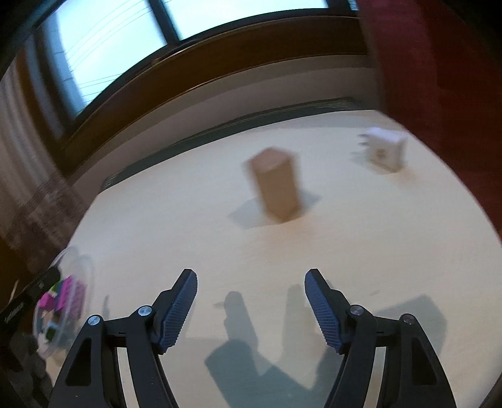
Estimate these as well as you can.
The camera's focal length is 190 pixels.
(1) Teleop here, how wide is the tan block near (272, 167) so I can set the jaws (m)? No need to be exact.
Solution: Something like 0.03 metres.
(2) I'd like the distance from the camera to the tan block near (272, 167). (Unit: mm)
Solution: 144 millimetres, roughly.
